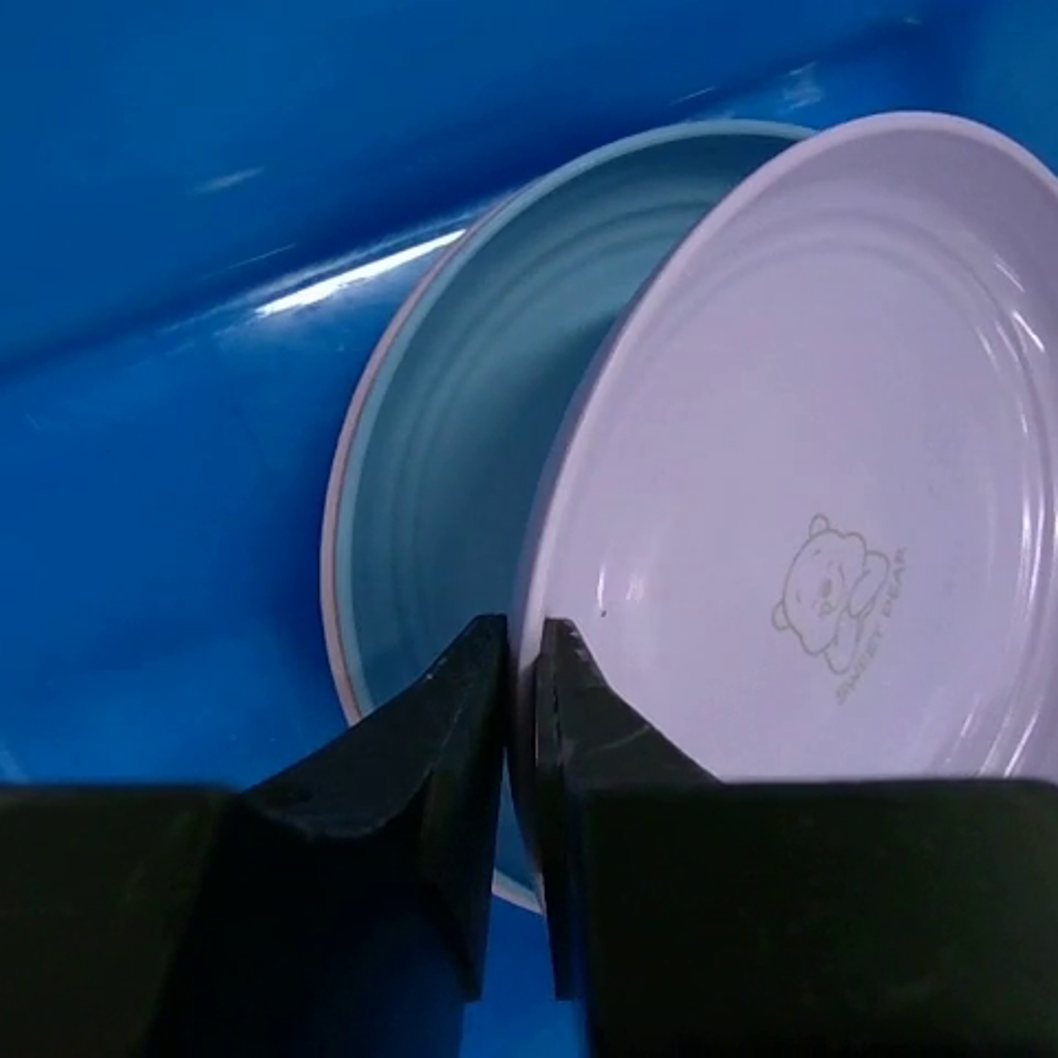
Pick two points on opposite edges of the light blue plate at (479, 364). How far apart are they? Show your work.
True size ≈ 13.1 cm
Edge pixels: (330, 657), (661, 128)
Size in pixels = sqrt((661 - 330)^2 + (657 - 128)^2) = 624 px
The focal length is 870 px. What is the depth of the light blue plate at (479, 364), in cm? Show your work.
Distance = focal length * true size / size in pixels = 870 * 13.1 / 624 = 18.3 cm
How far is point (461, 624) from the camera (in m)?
0.194
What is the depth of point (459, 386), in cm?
18.3
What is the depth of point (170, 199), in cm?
17.9
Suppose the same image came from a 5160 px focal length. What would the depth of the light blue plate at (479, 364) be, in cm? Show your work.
Distance = focal length * true size / size in pixels = 5160 * 13.1 / 624 = 108.3 cm
